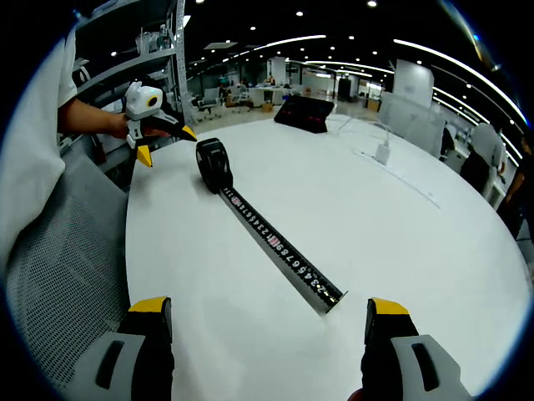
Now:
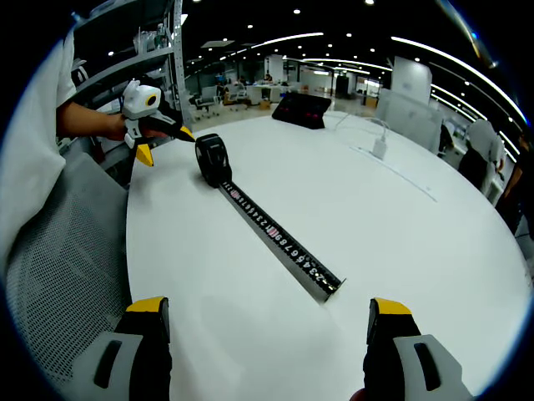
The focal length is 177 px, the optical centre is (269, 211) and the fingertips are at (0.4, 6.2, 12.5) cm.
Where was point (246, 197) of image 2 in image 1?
[247, 204]
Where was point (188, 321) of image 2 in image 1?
[189, 321]
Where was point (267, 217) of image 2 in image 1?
[268, 226]
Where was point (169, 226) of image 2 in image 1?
[169, 230]
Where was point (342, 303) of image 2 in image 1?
[343, 314]
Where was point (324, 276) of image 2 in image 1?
[326, 287]
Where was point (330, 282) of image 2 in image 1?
[331, 294]
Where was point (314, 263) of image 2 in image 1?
[316, 274]
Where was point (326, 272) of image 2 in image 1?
[328, 284]
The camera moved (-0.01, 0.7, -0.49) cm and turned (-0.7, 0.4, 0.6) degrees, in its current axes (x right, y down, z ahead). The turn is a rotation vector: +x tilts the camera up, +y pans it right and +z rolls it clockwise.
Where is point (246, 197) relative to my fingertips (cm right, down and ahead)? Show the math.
Same point in image 1: (247, 204)
Lens distortion: small
With the camera's turn undone = (247, 204) rotated by (0.7, -0.4, -0.6) degrees = (246, 202)
Shift in y = 202 - 197 = 5 px, too small to triangulate
Depth by eye ≈ 25.6 cm
Right of the camera = (x - centre x) * depth / focal length = (246 - 269) * 25.6 / 177 = -3.3 cm
Down from the camera = (y - centre y) * depth / focal length = (197 - 211) * 25.6 / 177 = -2.0 cm
From the fingertips = (right, down, depth) - fingertips = (-3.3, -2.0, 25.6) - (0.4, 6.2, 12.5) = (-3.7, -8.2, 13.1) cm
Would closing now pinch that exact spot? no
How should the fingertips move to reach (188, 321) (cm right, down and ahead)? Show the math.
Same point in image 1: (189, 321)
Lens distortion: too large to triangulate
Depth by eye ≈ 13.8 cm
Right of the camera ≈ -8.0 cm
Down from the camera ≈ 10.9 cm
From the fingertips = (right, down, depth) - fingertips = (-8.0, 10.9, 13.8) - (0.4, 6.2, 12.5) = (-8.4, 4.7, 1.3) cm
Would closing now pinch that exact spot? no
